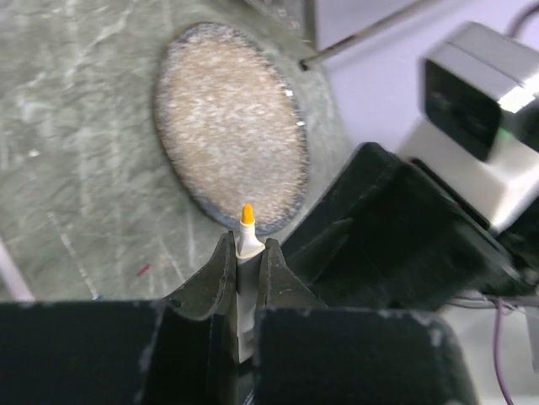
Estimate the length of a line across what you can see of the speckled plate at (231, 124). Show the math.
True size ≈ 26.5 cm
Edge pixels: (184, 31), (282, 227)
Size in the image = √((282 - 184)² + (227 - 31)²) = 219 px
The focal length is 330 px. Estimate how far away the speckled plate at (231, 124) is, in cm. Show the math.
Depth = focal length × true size / size in the image = 330 × 26.5 / 219 = 39.9 cm
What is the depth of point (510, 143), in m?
0.127
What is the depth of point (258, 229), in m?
0.413
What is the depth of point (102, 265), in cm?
27.7
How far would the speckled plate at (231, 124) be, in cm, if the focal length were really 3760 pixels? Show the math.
Depth = focal length × true size / size in the image = 3760 × 26.5 / 219 = 455.0 cm
